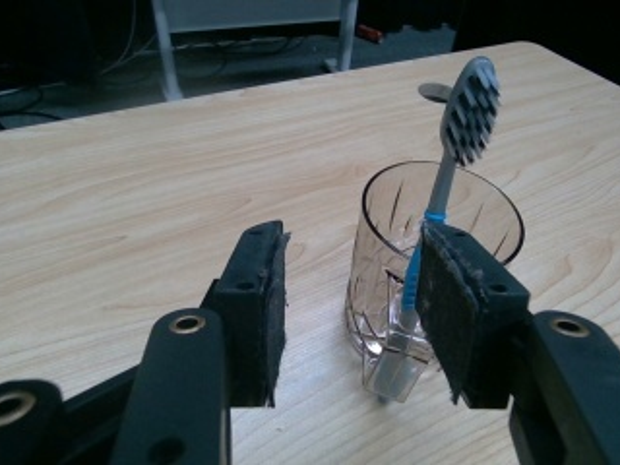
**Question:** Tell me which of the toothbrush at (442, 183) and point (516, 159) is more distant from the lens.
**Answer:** Point (516, 159)

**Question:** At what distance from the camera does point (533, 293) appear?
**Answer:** 29.8 cm

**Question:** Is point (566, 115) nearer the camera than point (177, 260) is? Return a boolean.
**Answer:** False

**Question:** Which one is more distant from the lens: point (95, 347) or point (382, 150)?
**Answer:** Point (382, 150)

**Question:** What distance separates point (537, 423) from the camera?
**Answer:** 6.6 cm

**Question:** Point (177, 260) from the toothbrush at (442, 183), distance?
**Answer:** 20.7 cm

